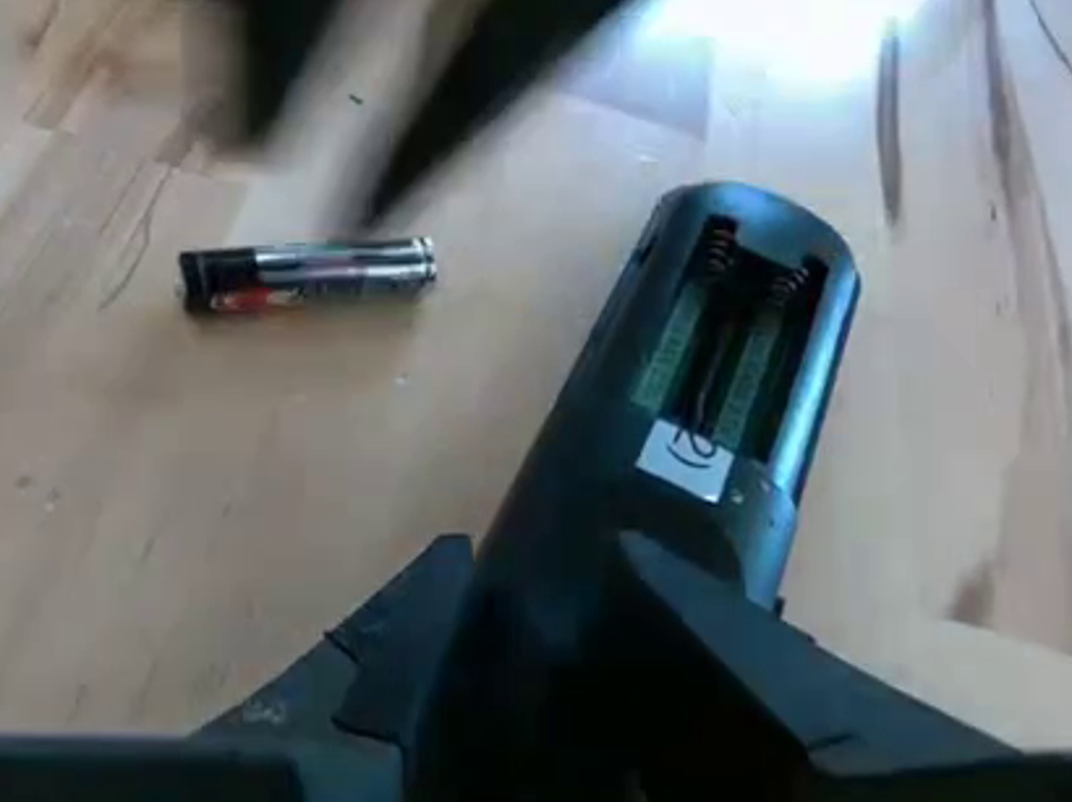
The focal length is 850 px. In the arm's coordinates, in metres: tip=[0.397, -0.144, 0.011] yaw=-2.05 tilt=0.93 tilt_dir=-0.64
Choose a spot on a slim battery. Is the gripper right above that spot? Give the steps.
Slim battery: at (249, 278)
Going straight down, the gripper lands at: (517, 576)
Gap right in the picture ≈ -0.040 m
Gap up in the picture ≈ 0.053 m
Picture right, in the arm's axes = (cos(yaw), sin(yaw)) = (cos(-2.05), sin(-2.05)) = (-0.461, -0.887)
Picture up, in the arm's axes = (-sin(yaw), cos(yaw)) = (0.887, -0.461)
Move = gap right × picture right + gap up × picture up = -0.040 × (-0.461, -0.887) + 0.053 × (0.887, -0.461) = (0.065, 0.011) m
Goal = tip + move = (0.397, -0.144) + (0.065, 0.011) = (0.462, -0.133) m
Length of the move = √(0.065² + 0.011²) = 0.066 m
Lined up (within 0.02 m)? 0.066 ≥ 0.02, so no
